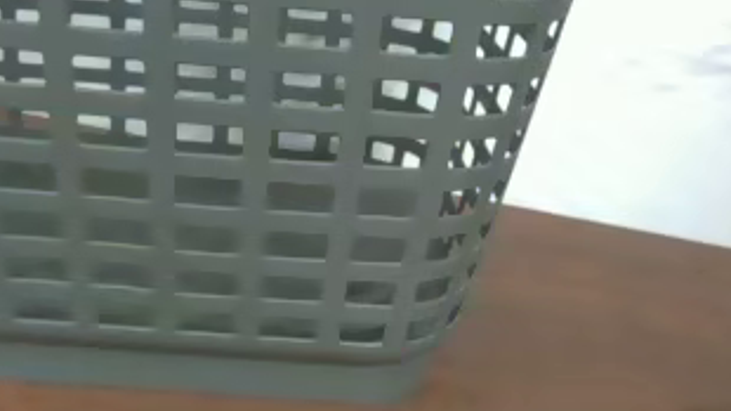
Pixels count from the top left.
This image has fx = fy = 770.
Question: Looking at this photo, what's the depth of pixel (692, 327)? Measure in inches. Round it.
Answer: around 19 in

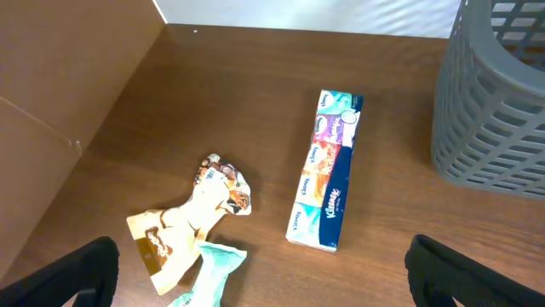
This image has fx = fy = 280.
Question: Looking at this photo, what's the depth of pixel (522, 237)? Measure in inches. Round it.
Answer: around 15 in

